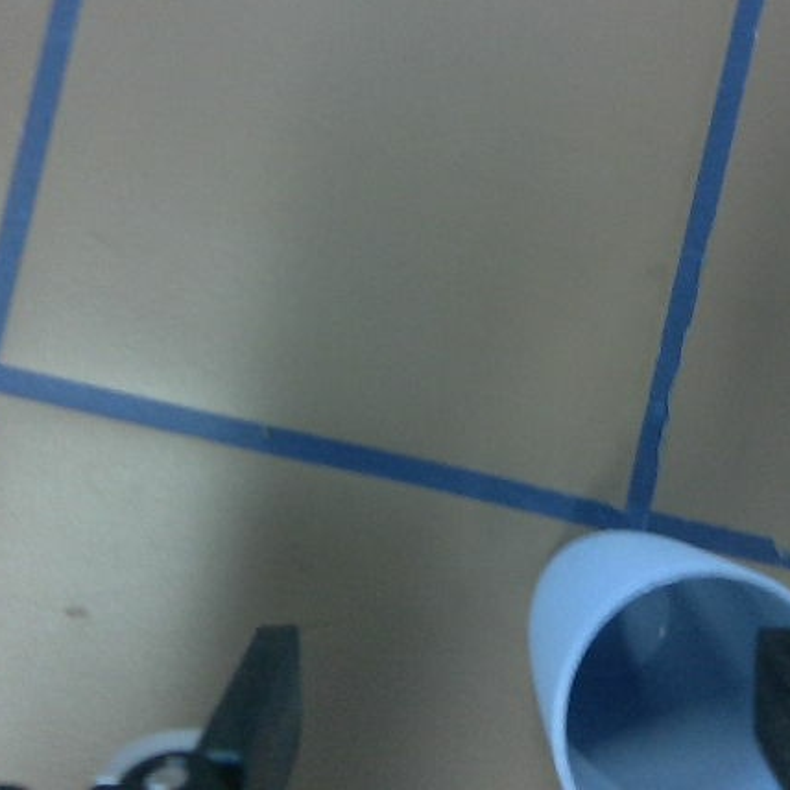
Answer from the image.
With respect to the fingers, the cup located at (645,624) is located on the right.
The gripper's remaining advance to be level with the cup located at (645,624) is 18.0 centimeters.
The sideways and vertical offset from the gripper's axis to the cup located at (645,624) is 6.3 centimeters to the right and 7.5 centimeters down.
